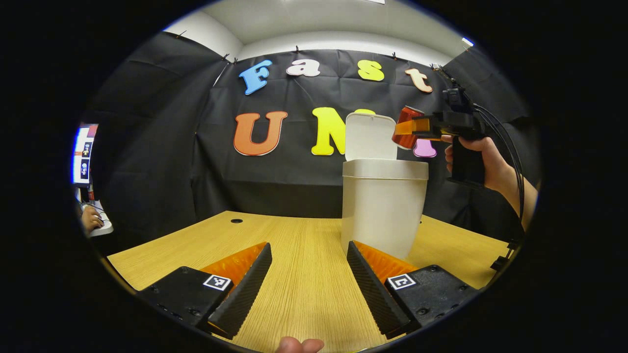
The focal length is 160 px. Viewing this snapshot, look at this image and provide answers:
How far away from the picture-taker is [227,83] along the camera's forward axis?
2.457 ft

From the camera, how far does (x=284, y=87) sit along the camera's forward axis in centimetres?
74.6

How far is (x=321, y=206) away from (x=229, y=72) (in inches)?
47.62

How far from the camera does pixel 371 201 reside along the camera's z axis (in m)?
0.291

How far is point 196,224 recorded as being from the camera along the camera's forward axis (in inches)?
18.72

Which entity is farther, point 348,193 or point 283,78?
point 283,78

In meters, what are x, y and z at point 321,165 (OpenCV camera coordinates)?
(0.042, -0.074, 0.721)

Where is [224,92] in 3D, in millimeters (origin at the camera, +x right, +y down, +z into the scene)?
(-561, -631, 744)

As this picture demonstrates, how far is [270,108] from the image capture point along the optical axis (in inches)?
29.22

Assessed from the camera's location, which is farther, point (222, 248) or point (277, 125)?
point (277, 125)

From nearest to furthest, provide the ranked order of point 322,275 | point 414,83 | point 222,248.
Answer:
point 322,275
point 222,248
point 414,83

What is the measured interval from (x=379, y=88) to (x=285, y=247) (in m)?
1.015

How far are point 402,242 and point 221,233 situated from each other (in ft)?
1.762

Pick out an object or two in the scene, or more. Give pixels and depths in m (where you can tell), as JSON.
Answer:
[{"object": "wooden table", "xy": [294, 255], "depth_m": 0.363}, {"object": "white bin", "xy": [383, 208], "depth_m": 0.288}, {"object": "can", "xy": [409, 113]}]

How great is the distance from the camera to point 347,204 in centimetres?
37.9

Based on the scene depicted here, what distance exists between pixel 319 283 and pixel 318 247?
16.5 cm

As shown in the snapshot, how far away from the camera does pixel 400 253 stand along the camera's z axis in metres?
0.295

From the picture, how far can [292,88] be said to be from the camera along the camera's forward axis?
0.743 metres
